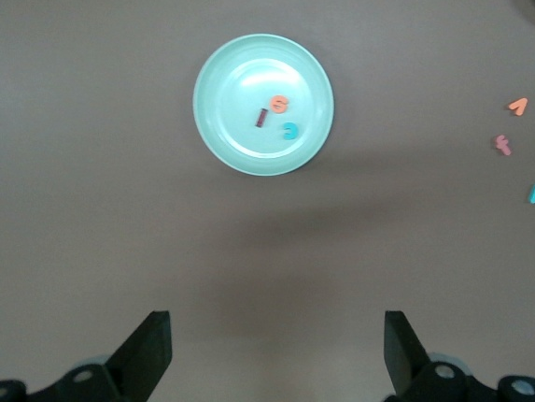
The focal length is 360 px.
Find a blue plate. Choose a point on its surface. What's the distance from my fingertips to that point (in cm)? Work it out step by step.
Where the fingertips would meet: at (278, 318), depth ≈ 16.4 cm
Blue plate: at (262, 95), depth ≈ 52.5 cm
Ahead = object depth − fingertip depth = 52.5 − 16.4 = 36.1 cm
Right of the fingertips ≈ -4.6 cm
Down from the fingertips ≈ -18.7 cm
Total distance = √(ahead² + right² + down²) = √(36.1² + (-4.6)² + (-18.7)²) = 40.9 cm
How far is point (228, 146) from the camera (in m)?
0.54
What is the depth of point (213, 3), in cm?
50.5
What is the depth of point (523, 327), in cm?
61.5
